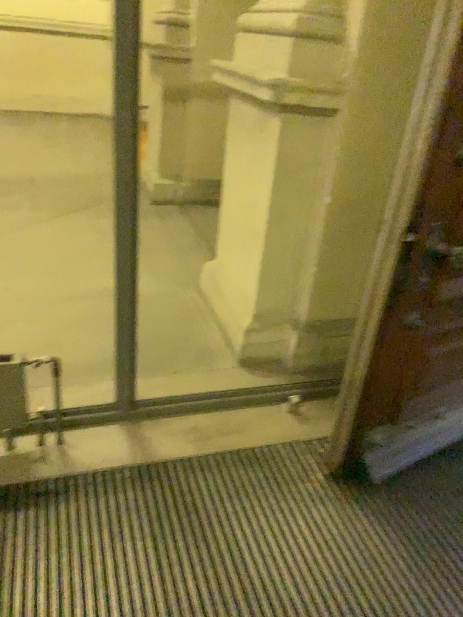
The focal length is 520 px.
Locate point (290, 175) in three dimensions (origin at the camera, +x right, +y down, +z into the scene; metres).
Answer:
(0.26, -0.59, 2.29)

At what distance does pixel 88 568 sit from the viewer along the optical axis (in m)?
1.57

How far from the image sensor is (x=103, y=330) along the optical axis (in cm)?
276

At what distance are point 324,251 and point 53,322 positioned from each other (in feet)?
4.84

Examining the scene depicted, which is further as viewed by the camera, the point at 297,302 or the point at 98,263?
the point at 98,263

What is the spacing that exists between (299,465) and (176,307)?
1352 millimetres

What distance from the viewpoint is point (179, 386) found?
2.40m

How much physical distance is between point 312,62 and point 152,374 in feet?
4.99

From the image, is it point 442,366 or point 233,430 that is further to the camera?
point 233,430

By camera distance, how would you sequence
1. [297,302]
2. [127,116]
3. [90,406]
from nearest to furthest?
[127,116] < [90,406] < [297,302]

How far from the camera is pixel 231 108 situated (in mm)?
2807

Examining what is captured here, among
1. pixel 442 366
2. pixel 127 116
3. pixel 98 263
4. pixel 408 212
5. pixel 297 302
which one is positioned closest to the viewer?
pixel 408 212

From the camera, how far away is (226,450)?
2.07 metres

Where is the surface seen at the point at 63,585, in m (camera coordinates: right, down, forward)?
(-0.48, 0.80, 1.51)

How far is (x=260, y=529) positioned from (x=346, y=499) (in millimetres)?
356

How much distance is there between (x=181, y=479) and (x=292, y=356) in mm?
924

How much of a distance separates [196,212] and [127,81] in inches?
123

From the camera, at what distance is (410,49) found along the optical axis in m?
2.03

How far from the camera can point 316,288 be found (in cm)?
251

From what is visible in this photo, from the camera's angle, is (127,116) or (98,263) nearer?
(127,116)

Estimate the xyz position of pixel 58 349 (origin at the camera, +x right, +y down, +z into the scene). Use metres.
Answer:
(-0.85, 0.20, 2.57)

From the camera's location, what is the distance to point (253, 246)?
8.30ft

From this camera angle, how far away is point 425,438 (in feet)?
6.79
